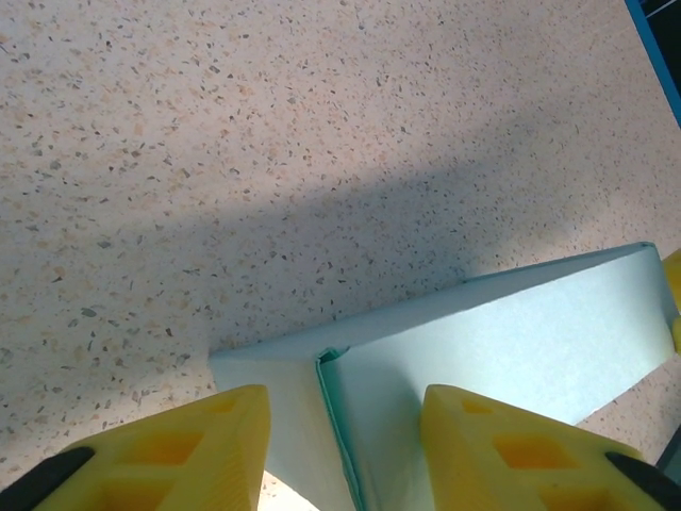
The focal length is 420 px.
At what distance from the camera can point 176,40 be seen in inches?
7.53

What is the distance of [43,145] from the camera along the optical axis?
6.18 inches

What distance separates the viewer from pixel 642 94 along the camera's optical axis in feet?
1.392

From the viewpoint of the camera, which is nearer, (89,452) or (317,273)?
(89,452)

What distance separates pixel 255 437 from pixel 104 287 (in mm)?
108

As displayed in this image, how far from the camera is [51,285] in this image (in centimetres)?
14.9

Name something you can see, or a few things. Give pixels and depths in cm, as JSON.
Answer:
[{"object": "box", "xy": [511, 341], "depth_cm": 11.1}]

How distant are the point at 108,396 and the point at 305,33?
0.203 metres

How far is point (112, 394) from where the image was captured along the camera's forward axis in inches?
5.94

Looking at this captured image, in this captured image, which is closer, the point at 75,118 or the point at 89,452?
the point at 89,452

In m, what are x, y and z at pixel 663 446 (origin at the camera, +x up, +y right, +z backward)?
(-0.144, 0.244, -0.310)

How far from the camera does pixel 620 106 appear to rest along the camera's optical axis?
0.395 metres

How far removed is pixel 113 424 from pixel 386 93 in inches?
8.59

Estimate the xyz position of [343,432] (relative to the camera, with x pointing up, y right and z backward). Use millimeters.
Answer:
(-36, 1, -84)

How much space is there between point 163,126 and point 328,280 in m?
0.102

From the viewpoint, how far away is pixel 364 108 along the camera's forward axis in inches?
9.38

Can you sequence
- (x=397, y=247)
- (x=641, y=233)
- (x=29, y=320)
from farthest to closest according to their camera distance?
(x=641, y=233) > (x=397, y=247) > (x=29, y=320)

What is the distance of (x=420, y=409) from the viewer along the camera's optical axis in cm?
9.3
